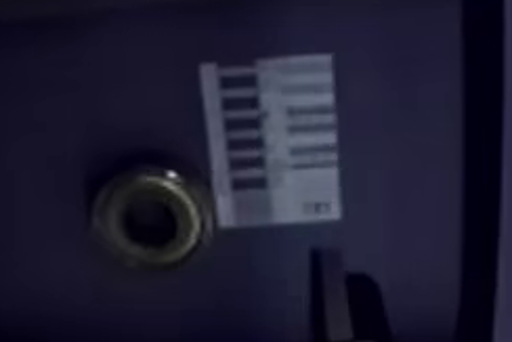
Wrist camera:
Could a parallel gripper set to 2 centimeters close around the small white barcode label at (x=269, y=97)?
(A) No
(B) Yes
(A)
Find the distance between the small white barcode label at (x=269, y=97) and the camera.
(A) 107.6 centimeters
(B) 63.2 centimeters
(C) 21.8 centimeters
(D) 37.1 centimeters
(C)
